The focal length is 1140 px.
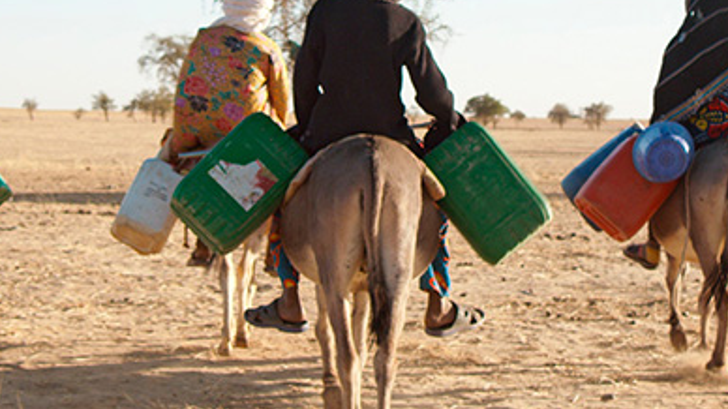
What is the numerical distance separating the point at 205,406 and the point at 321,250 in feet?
6.27

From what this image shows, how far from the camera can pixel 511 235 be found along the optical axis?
20.7 ft

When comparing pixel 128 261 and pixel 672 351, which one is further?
pixel 128 261

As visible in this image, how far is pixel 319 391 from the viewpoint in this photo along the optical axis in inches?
302

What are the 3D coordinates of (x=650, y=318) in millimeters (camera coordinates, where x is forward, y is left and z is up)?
(10306, -2596, -1030)

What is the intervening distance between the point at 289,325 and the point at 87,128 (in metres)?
74.5

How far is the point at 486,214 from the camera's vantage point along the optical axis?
6.29 meters

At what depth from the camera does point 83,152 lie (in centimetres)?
4411

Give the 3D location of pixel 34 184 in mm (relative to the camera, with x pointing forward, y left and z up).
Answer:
(26398, 7506, 460)

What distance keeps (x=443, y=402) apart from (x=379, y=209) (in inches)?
86.6

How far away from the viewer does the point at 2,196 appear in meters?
8.52

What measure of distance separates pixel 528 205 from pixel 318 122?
1263 mm

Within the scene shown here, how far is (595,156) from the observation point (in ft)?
29.0

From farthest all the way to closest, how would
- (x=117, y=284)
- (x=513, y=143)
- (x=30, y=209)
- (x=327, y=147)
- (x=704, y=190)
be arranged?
1. (x=513, y=143)
2. (x=30, y=209)
3. (x=117, y=284)
4. (x=704, y=190)
5. (x=327, y=147)

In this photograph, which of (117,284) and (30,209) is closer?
(117,284)

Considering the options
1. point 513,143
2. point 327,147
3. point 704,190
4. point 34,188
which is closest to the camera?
point 327,147

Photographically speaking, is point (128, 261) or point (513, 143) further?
point (513, 143)

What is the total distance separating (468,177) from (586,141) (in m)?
72.9

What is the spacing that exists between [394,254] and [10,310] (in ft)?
19.3

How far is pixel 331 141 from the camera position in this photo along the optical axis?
20.9 feet

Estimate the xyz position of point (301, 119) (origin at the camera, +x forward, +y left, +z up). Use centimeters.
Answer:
(673, 37, 50)

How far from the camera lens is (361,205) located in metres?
5.62

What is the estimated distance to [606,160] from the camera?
8.06 meters
